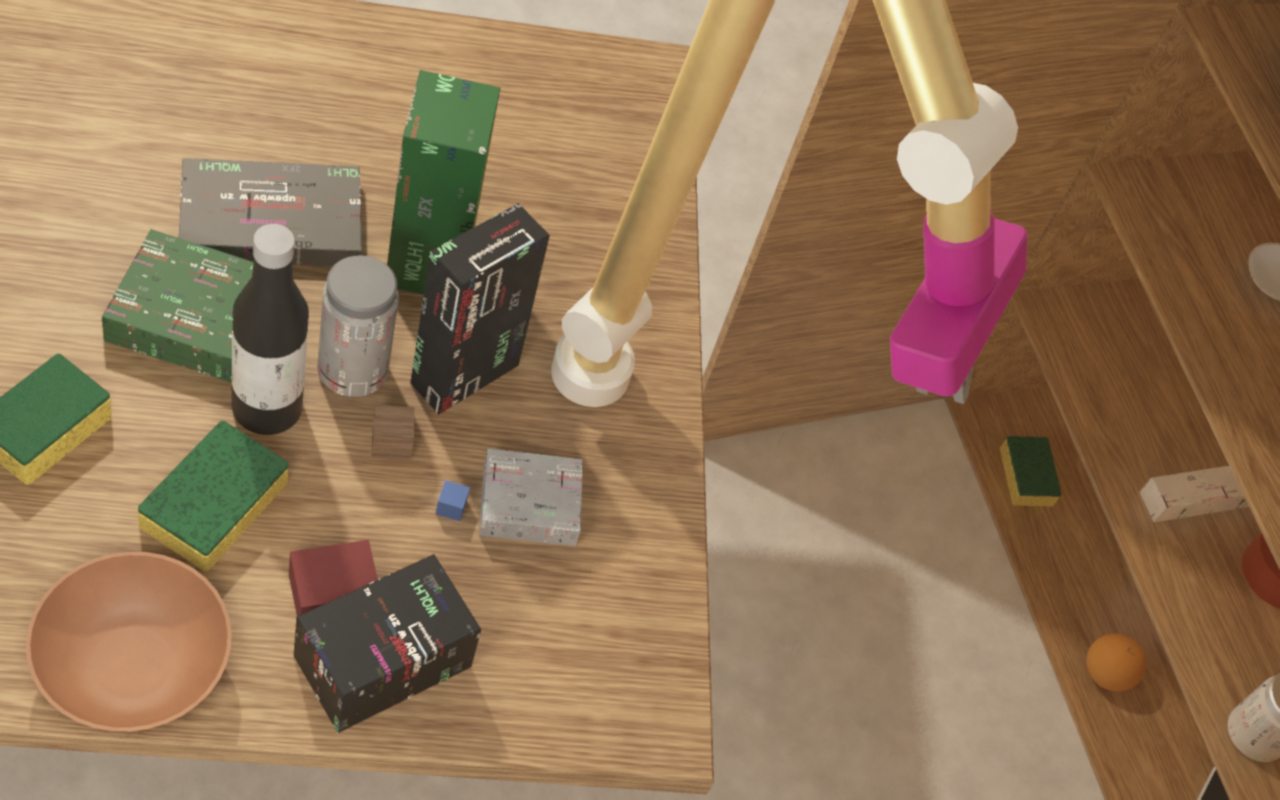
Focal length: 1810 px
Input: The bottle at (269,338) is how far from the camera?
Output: roughly 1.43m
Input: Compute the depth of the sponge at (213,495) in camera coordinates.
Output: roughly 1.47m
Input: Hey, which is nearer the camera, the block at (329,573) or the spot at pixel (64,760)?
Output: the block at (329,573)
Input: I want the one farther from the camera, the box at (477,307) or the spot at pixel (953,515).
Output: the spot at pixel (953,515)
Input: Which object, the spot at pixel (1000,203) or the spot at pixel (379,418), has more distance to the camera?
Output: the spot at pixel (1000,203)
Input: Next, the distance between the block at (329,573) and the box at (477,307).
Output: roughly 0.25m
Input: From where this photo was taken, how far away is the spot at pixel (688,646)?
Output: roughly 1.51m
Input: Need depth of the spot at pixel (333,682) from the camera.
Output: roughly 1.36m
